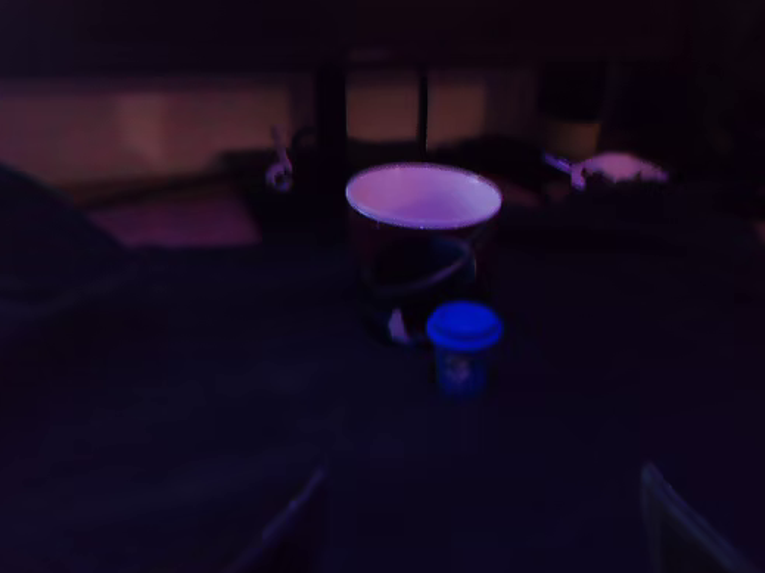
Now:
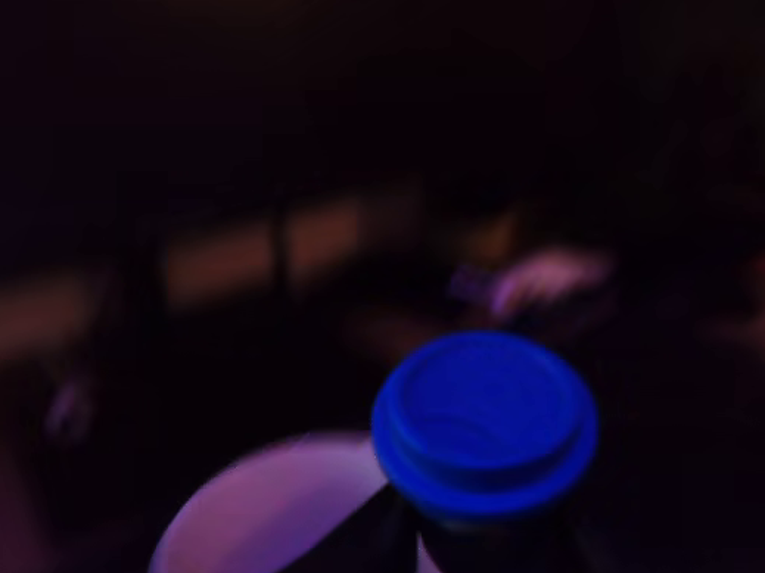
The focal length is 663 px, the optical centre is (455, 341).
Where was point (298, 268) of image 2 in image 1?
[432, 134]
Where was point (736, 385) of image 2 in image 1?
[729, 244]
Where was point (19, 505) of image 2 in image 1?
[247, 216]
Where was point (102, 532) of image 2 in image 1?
[296, 233]
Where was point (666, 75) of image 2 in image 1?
[742, 25]
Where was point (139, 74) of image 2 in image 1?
out of view
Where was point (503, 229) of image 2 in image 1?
[592, 129]
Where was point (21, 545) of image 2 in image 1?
[248, 232]
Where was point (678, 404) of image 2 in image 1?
[681, 244]
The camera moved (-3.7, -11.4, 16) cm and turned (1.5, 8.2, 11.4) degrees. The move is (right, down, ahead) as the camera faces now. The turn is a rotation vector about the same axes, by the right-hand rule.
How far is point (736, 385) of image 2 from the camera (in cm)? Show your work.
In image 1: (729, 244)
Lens distortion: small
Without the rotation = (729, 244) rotated by (-1.5, -8.2, -11.4) degrees = (602, 225)
Parallax in y = 225 - 385 = -160 px
Pixels from centre = 225 - 341 = -116 px
Depth = (focal length * move down - pixels from centre * move ahead) / parallax = (663 * (-11.4) - (-116) * 16) / (-160) = (-7558.2 - (-1856)) / (-160) = -5702.2 / (-160) = 35.6 cm
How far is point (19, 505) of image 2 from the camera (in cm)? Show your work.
In image 1: (247, 216)
Lens distortion: small
Without the rotation = (247, 216) rotated by (-1.5, -8.2, -11.4) degrees = (118, 283)
Parallax in y = 283 - 505 = -222 px
Pixels from centre = 283 - 341 = -58 px
Depth = (focal length * move down - pixels from centre * move ahead) / parallax = (663 * (-11.4) - (-58) * 16) / (-222) = (-7558.2 - (-928)) / (-222) = -6630.2 / (-222) = 29.9 cm
